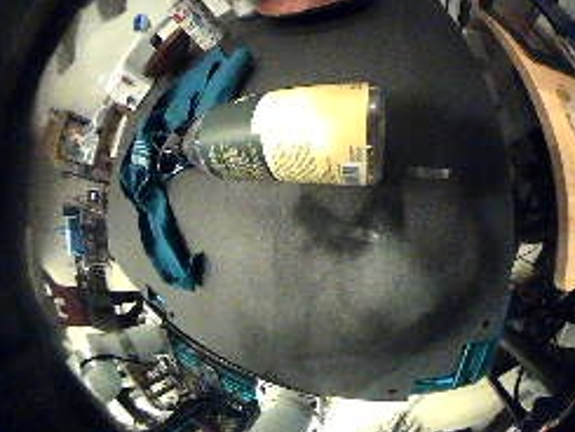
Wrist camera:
Q: Quick one: depth of the spot at pixel (383, 351)?
A: ~138 millimetres.
Q: From where this photo was taken, how far away is the spot at pixel (479, 153)?
A: ~96 millimetres.
Q: Depth of the spot at pixel (282, 322) from the viewer?
A: ~189 millimetres.
Q: If you stretched a string from the spot at pixel (444, 90) straight to the spot at pixel (383, 351), how long would it be?
A: ~302 millimetres.
Q: From this vantage point, how far off is the spot at pixel (233, 278)?
A: ~222 millimetres.
